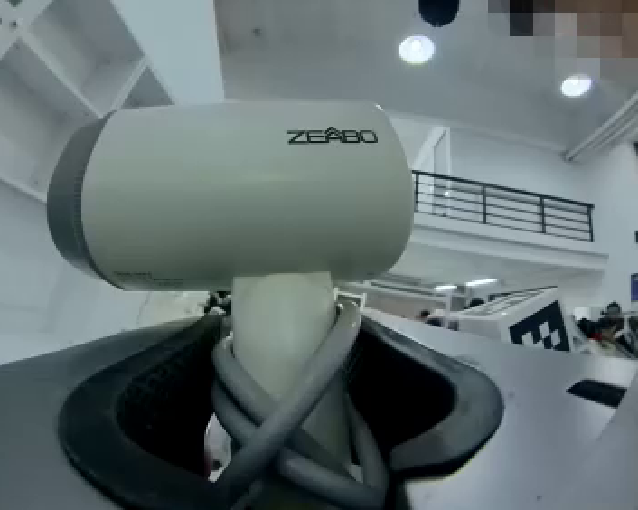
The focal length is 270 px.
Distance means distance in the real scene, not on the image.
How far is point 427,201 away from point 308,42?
3.510m

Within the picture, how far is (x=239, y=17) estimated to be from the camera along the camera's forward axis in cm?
341.1

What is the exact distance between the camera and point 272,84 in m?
4.192

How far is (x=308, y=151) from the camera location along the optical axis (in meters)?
0.076

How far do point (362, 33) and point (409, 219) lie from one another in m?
5.082

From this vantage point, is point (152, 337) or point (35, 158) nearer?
point (152, 337)

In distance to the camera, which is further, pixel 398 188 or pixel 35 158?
pixel 35 158

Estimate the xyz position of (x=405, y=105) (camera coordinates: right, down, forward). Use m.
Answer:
(1.605, -2.519, 4.275)

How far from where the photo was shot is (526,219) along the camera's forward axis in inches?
163.53

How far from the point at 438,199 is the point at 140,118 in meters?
4.875

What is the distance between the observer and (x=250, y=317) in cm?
8.6

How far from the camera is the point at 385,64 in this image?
411.7 cm

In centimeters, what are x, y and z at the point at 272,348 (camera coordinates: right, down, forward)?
(-1.4, 2.9, 8.4)

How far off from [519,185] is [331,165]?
5.727m

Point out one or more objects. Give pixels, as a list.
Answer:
- grey cord [297,400]

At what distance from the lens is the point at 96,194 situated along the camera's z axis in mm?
65

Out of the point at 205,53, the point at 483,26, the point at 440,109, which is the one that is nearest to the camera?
the point at 205,53

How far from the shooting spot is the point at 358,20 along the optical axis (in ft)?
11.056
